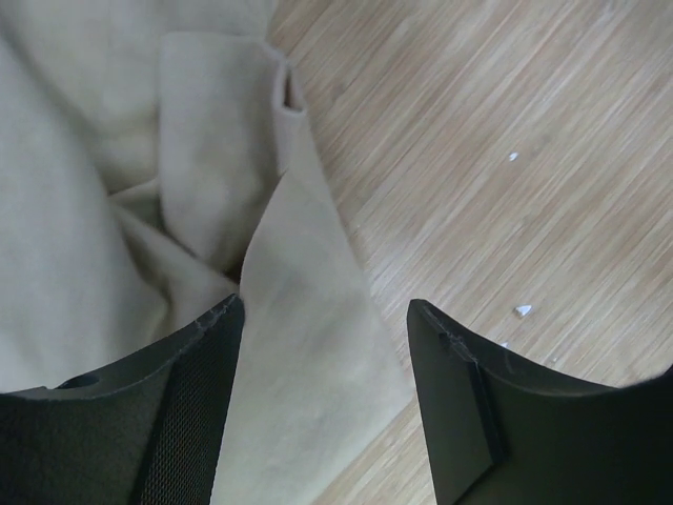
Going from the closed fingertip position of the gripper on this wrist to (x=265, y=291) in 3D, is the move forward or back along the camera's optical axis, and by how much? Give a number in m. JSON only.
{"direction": "forward", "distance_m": 0.035}

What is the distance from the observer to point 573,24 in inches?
7.59

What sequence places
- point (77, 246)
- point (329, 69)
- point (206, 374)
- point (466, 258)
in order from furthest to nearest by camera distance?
point (466, 258) > point (329, 69) > point (77, 246) > point (206, 374)

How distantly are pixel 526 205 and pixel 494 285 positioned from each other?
0.043 m

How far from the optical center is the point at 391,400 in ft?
0.707

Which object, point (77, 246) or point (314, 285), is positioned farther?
point (314, 285)

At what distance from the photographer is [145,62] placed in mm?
170

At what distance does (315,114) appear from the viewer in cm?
18.4

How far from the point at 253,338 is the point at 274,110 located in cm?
10.0

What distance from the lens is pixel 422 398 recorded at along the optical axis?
129 millimetres

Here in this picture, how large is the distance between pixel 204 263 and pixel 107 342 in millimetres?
50

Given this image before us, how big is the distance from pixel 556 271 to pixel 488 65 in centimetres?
11.0

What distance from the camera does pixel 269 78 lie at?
0.170 metres

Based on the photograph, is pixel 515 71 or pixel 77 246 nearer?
pixel 77 246

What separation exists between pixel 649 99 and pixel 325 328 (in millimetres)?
199

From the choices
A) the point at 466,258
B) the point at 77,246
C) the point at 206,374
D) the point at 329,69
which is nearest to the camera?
the point at 206,374

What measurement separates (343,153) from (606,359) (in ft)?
0.617

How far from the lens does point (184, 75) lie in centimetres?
16.5

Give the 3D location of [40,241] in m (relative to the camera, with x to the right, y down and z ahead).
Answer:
(-0.116, -0.005, 0.160)

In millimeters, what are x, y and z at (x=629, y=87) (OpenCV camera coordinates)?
(145, -83, 203)

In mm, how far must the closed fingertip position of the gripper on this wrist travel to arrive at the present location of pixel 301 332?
52

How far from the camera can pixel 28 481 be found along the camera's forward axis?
0.049 meters

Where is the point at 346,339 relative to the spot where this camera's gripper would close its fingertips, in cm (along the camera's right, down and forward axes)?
(0.8, 2.4, 5.5)

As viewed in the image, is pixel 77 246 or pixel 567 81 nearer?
pixel 77 246

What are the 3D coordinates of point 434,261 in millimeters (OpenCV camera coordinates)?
(48, 3, 204)

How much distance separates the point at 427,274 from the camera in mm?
205

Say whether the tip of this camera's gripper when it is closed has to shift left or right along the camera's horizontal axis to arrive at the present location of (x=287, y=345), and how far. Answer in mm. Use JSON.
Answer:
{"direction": "left", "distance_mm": 20}
